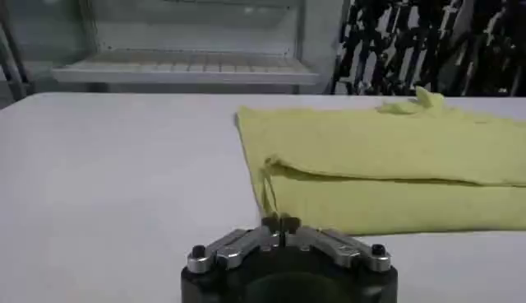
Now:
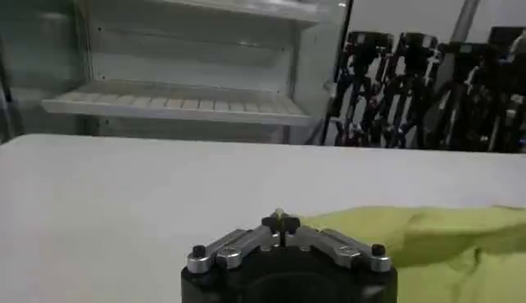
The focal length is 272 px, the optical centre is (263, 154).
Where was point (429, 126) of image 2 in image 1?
[444, 81]
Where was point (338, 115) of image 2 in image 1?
[347, 75]
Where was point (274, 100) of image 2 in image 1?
[282, 61]
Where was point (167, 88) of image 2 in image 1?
[173, 55]
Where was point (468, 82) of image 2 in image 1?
[488, 32]
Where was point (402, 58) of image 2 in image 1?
[415, 8]
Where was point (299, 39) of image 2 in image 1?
out of view
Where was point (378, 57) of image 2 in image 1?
[389, 8]
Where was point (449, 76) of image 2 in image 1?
[468, 27]
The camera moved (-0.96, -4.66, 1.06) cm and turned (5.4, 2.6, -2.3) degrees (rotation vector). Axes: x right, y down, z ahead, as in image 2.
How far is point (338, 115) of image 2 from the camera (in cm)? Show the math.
In image 1: (347, 75)
Lens distortion: small
Without the rotation = (347, 75) rotated by (-5.4, -2.6, 2.3) degrees = (334, 106)
Shift in y = 106 - 115 = -9 px, too small to triangulate
Depth ≈ 122.6 cm
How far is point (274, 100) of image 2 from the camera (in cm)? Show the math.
In image 1: (282, 61)
Lens distortion: small
Without the rotation = (282, 61) rotated by (-5.4, -2.6, 2.3) degrees = (272, 90)
Shift in y = 90 - 100 = -10 px
Pixels from centre = 90 - 154 = -64 px
Depth = (focal length · move down - pixels from centre · move ahead) / shift = (272 · (-4.66) - (-64) · 1.06) / (-10) = (-1267.52 - (-67.84)) / (-10) = -1199.68 / (-10) = 120.0 cm
